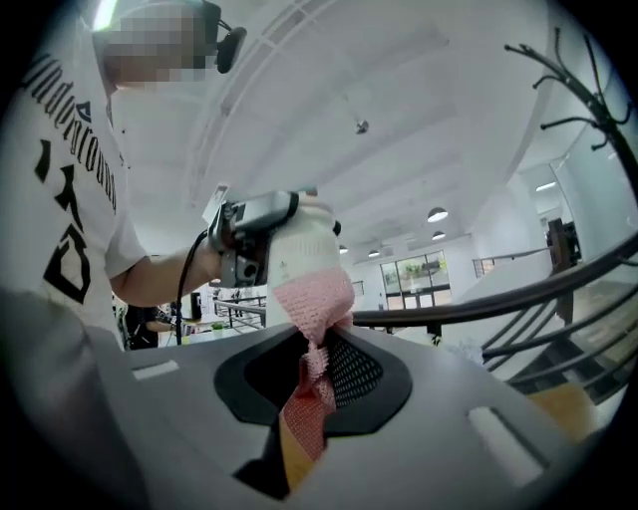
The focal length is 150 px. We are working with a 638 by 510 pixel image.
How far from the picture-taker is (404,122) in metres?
2.06

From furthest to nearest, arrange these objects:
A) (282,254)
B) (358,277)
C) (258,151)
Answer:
(358,277), (258,151), (282,254)

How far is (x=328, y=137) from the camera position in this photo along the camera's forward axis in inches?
95.34

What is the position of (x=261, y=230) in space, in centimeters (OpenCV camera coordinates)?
(-6.3, -2.0, 16.0)

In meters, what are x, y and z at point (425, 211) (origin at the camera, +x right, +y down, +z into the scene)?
(3.835, -1.334, 4.721)

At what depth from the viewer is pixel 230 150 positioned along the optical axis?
223.9 centimetres

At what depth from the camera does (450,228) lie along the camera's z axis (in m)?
5.12

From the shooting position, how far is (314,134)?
2328 mm

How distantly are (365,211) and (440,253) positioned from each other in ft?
13.47

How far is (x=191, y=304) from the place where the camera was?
2177 mm

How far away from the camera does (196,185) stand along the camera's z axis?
2.57 metres

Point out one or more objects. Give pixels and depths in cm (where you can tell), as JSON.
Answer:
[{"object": "container", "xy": [296, 249], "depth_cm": 12.6}, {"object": "cloth", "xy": [313, 305]}]

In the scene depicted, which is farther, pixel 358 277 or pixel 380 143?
pixel 358 277

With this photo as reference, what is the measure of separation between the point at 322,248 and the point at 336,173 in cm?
374.0

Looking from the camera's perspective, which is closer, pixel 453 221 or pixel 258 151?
pixel 258 151

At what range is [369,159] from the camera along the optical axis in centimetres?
301.2

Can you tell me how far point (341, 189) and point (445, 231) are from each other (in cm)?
496.7

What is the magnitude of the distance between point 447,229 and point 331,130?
606.5 cm
